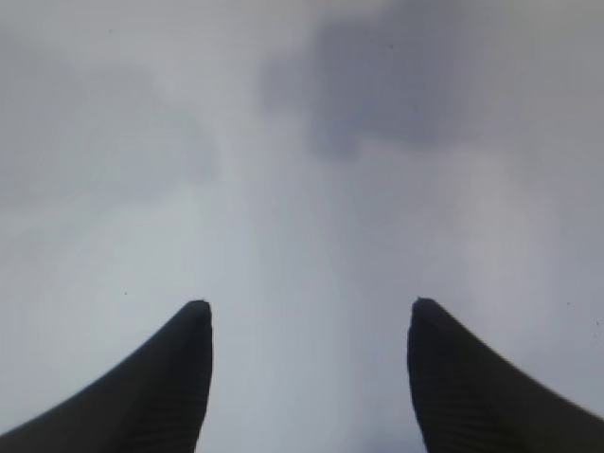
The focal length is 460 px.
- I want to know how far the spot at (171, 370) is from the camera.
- around 8.9 centimeters
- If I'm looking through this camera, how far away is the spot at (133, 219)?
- around 22.3 centimeters
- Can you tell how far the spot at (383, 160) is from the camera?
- around 23.1 centimeters
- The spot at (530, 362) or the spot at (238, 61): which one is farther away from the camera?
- the spot at (530, 362)
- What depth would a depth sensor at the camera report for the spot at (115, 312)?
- around 23.2 centimeters
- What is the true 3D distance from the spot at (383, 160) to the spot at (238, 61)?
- around 8.5 centimeters
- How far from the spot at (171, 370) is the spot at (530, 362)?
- around 23.6 centimeters
